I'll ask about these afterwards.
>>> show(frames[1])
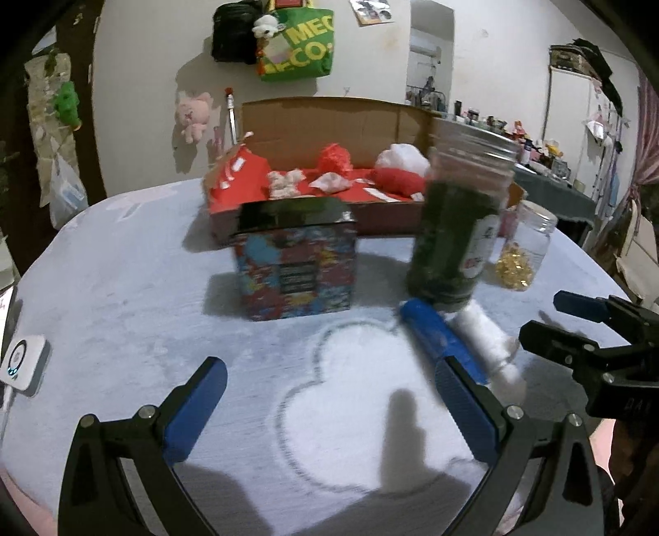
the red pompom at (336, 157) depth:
13 inches
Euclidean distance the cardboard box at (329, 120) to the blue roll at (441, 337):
16 inches
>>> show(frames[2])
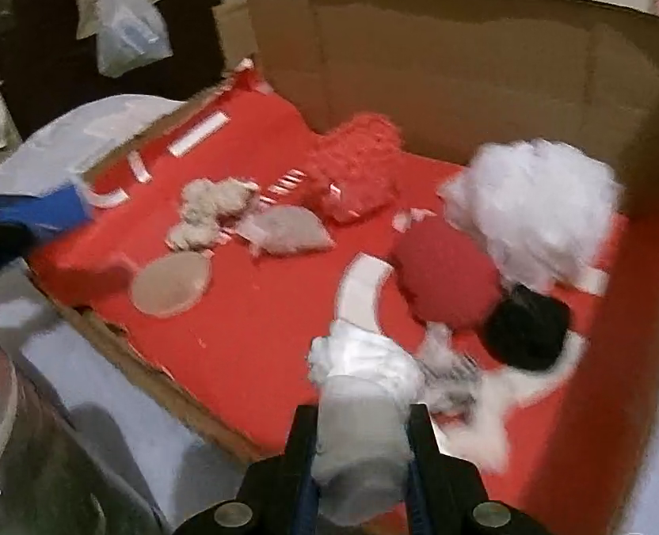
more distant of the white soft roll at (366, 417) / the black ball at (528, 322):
The black ball
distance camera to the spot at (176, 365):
10 inches
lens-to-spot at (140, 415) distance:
9 inches
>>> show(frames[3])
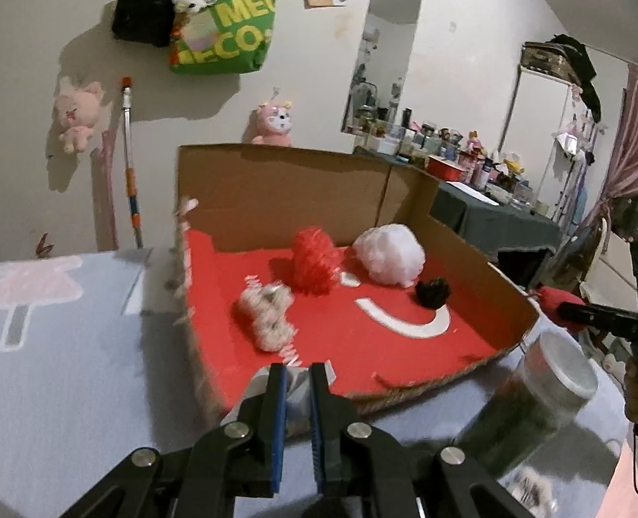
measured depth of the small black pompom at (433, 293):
14 inches
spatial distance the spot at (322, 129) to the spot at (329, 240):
42 inches
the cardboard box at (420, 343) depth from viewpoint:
12 inches
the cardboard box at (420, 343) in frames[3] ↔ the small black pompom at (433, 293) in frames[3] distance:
3 inches
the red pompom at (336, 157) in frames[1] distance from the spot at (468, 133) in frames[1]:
10 inches
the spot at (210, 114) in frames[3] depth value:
40 inches
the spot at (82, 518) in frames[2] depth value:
5 inches
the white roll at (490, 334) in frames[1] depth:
5 inches
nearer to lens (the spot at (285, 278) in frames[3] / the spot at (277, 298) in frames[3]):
The spot at (277, 298) in frames[3]
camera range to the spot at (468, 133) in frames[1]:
4 inches
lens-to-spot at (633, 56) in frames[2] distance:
9 inches
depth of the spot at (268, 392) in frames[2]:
9 inches
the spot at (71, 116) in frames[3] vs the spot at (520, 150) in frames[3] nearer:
The spot at (71, 116) in frames[3]
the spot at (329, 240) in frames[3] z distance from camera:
14 inches
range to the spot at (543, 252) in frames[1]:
7 inches
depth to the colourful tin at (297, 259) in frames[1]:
5 inches
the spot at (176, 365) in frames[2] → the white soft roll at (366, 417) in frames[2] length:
7 inches
